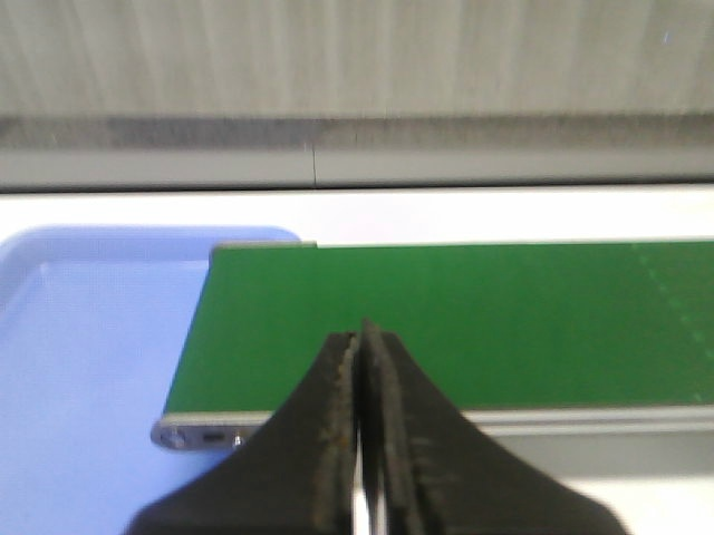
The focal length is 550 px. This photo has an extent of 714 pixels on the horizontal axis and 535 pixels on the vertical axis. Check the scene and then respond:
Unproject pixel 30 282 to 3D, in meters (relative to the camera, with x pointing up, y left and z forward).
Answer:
(-0.035, 0.284, 0.479)

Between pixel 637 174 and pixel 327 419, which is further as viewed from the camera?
pixel 637 174

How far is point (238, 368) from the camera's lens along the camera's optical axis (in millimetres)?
318

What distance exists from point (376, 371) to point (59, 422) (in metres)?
0.347

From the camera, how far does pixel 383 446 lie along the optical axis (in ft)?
0.277

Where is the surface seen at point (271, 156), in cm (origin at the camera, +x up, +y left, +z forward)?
(9.1, 9.1, 57.9)

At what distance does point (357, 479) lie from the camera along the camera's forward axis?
125 mm

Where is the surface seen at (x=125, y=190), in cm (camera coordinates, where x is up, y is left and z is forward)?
(5.8, 25.5, 60.3)

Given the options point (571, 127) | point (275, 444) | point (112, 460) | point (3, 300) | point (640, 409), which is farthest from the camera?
point (571, 127)

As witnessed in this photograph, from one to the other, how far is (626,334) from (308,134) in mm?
355

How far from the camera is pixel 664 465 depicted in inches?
12.71

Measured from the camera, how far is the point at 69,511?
32.1 centimetres

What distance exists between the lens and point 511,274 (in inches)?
14.86

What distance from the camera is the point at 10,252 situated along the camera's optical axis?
0.467 metres

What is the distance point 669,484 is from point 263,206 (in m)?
0.416

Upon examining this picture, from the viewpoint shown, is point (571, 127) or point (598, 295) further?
point (571, 127)

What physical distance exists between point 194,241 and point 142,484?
0.705 ft

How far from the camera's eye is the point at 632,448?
0.313 meters

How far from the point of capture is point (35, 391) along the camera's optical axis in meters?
0.388

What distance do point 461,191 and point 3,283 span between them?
430mm

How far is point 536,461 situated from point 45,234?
0.435m

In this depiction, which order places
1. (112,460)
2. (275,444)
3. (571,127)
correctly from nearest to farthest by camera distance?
1. (275,444)
2. (112,460)
3. (571,127)

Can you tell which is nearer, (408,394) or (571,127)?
(408,394)
